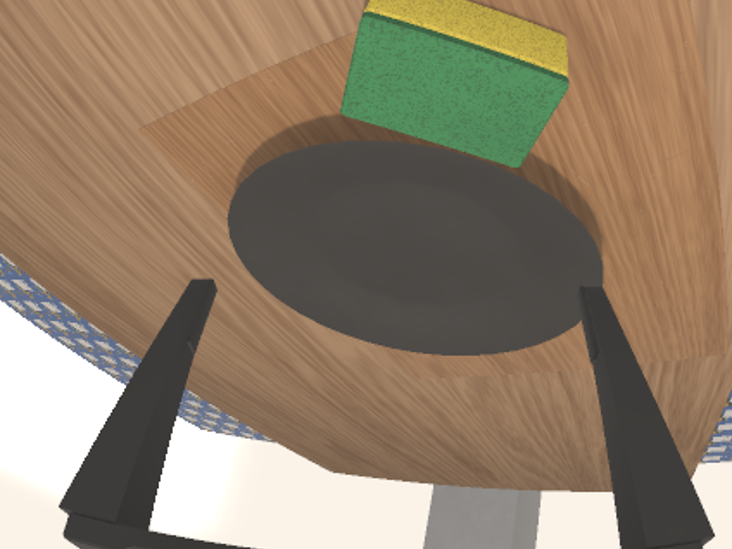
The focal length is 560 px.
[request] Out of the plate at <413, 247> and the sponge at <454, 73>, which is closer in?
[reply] The sponge.
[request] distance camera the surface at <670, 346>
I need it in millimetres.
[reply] Roughly 452 mm.
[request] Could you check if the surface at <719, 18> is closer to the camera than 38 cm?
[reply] Yes.
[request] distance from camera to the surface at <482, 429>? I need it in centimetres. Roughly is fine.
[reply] Roughly 76 cm.
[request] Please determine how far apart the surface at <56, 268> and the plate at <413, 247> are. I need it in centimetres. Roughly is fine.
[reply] Roughly 47 cm.
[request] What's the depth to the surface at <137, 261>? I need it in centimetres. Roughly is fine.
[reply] Roughly 54 cm.
